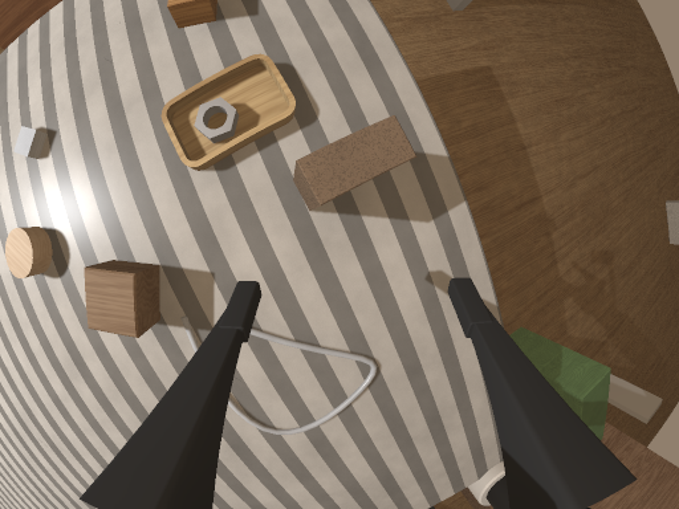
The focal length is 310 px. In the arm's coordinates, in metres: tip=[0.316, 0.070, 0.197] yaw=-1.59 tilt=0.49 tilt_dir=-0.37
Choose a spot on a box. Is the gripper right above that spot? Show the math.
Box: at (352, 162)
Going straight down, the gripper lands at: (322, 256)
Gap right in the image ≈ 0.008 m
Gap up in the image ≈ 0.064 m
Image right, in the arm's axes = (cos(yaw), sin(yaw)) = (cos(-1.59), sin(-1.59)) = (-0.019, -1.000)
Image up, in the arm's axes = (-sin(yaw), cos(yaw)) = (1.000, -0.019)
Move = gap right × image right + gap up × image up = 0.008 × (-0.019, -1.000) + 0.064 × (1.000, -0.019) = (0.064, -0.009) m
Target = tip + move = (0.316, 0.070) + (0.064, -0.009) = (0.380, 0.061) m
Length of the move = √(0.064² + (-0.009)²) = 0.065 m
Lined up (within 0.02 m)? 0.065 ≥ 0.02, so no
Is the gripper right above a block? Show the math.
Block: at (29, 142)
Going straight down, the gripper lands at: (322, 256)
Gap right in the image ≈ -0.302 m
Gap up in the image ≈ 0.126 m
Image right, in the arm's axes = (cos(yaw), sin(yaw)) = (cos(-1.59), sin(-1.59)) = (-0.019, -1.000)
Image up, in the arm's axes = (-sin(yaw), cos(yaw)) = (1.000, -0.019)
Move = gap right × image right + gap up × image up = -0.302 × (-0.019, -1.000) + 0.126 × (1.000, -0.019) = (0.132, 0.300) m
Target = tip + move = (0.316, 0.070) + (0.132, 0.300) = (0.448, 0.370) m
Length of the move = √(0.132² + 0.300²) = 0.328 m
Lined up (within 0.02 m)? 0.328 ≥ 0.02, so no
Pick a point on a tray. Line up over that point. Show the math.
Tray: at (243, 93)
Going straight down, the gripper lands at: (322, 256)
Gap right in the image ≈ -0.069 m
Gap up in the image ≈ 0.145 m
Image right, in the arm's axes = (cos(yaw), sin(yaw)) = (cos(-1.59), sin(-1.59)) = (-0.019, -1.000)
Image up, in the arm's axes = (-sin(yaw), cos(yaw)) = (1.000, -0.019)
Move = gap right × image right + gap up × image up = -0.069 × (-0.019, -1.000) + 0.145 × (1.000, -0.019) = (0.146, 0.066) m
Target = tip + move = (0.316, 0.070) + (0.146, 0.066) = (0.462, 0.136) m
Length of the move = √(0.146² + 0.066²) = 0.160 m
Lined up before the move (within 0.02 m)? 0.160 ≥ 0.02, so no
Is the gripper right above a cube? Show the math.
Cube: at (122, 297)
Going straight down, the gripper lands at: (322, 256)
Gap right in the image ≈ -0.160 m
Gap up in the image ≈ -0.021 m
Image right, in the arm's axes = (cos(yaw), sin(yaw)) = (cos(-1.59), sin(-1.59)) = (-0.019, -1.000)
Image up, in the arm's axes = (-sin(yaw), cos(yaw)) = (1.000, -0.019)
Move = gap right × image right + gap up × image up = -0.160 × (-0.019, -1.000) + (-0.021) × (1.000, -0.019) = (-0.018, 0.160) m
Target = tip + move = (0.316, 0.070) + (-0.018, 0.160) = (0.298, 0.230) m
Length of the move = √((-0.018)² + 0.160²) = 0.161 m
Lined up (within 0.02 m)? 0.161 ≥ 0.02, so no
